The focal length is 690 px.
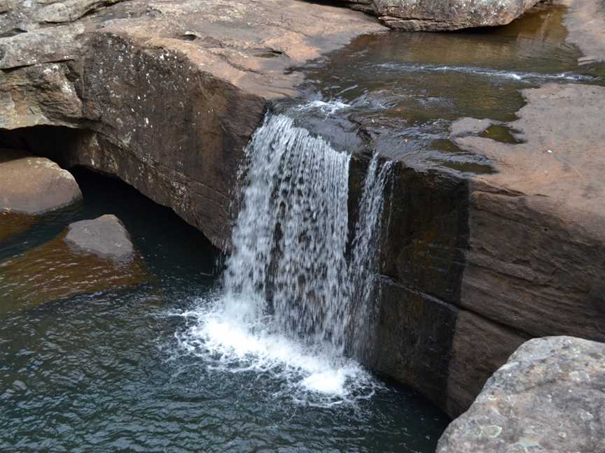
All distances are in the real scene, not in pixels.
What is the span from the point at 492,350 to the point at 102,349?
11.2 feet

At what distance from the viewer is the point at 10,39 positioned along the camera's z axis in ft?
27.1

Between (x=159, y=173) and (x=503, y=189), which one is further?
(x=159, y=173)

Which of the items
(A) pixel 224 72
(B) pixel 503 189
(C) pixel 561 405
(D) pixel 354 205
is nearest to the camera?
(C) pixel 561 405

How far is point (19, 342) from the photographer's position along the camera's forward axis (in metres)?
6.22

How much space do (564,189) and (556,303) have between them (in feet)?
2.56

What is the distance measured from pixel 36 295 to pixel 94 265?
2.46 feet

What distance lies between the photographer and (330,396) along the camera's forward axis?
18.6 ft

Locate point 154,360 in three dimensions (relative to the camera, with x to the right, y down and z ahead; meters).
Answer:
(-1.31, 1.18, 6.05)

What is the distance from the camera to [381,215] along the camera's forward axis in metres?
5.62

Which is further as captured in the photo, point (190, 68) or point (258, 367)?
point (190, 68)

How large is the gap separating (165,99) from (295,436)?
4165 mm

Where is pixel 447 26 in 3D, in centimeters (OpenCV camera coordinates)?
(199, -276, 946)

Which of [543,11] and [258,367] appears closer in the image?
[258,367]

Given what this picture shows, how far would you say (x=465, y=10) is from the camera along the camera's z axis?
30.6 feet

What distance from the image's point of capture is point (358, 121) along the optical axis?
6.21 metres

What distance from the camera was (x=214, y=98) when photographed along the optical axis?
7.11 m

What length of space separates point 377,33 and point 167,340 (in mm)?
5305

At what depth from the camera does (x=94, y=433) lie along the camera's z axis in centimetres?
523

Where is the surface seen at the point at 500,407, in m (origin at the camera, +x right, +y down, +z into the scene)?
(0.92, 0.84, 3.17)

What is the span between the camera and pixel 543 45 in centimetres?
881

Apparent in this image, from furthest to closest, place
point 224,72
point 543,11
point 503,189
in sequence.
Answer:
1. point 543,11
2. point 224,72
3. point 503,189

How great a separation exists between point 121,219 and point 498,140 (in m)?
4.97
